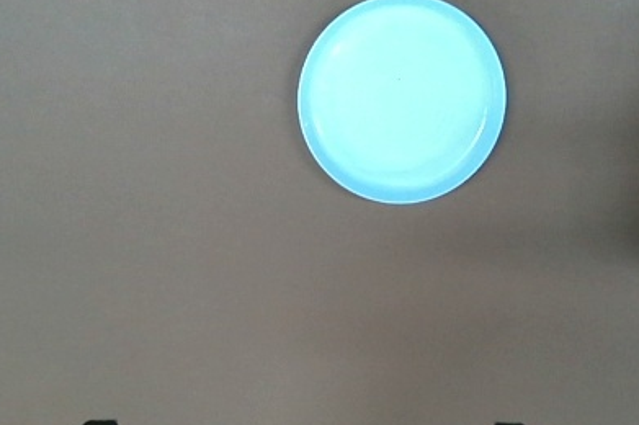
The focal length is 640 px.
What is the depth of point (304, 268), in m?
0.627
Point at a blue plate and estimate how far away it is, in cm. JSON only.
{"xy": [402, 90], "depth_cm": 57.5}
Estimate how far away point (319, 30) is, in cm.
57.0
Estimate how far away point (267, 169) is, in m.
0.604
